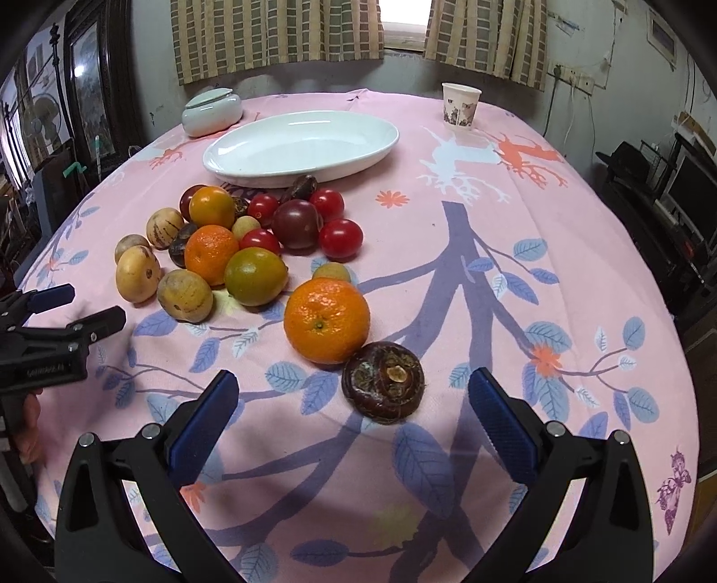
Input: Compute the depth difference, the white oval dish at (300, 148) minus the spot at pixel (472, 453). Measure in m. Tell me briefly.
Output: Around 0.225 meters deeper.
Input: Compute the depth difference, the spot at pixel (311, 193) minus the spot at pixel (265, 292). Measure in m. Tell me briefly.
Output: Around 0.056 meters deeper.
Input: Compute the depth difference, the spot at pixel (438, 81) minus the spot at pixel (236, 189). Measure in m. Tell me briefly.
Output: Around 0.546 meters deeper.
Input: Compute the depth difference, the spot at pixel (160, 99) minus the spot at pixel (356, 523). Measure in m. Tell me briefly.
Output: Around 0.818 meters deeper.
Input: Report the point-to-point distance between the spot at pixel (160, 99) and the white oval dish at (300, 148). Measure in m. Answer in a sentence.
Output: I get 1.397 meters.
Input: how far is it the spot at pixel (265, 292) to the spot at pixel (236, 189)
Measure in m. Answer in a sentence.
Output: I get 0.182 meters.
